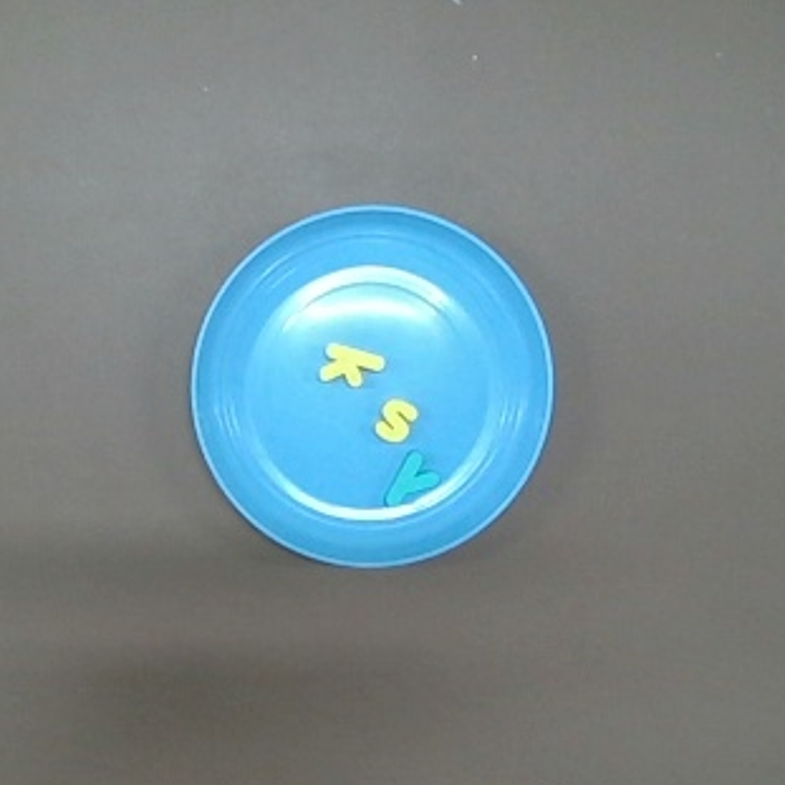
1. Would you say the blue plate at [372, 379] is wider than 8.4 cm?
yes
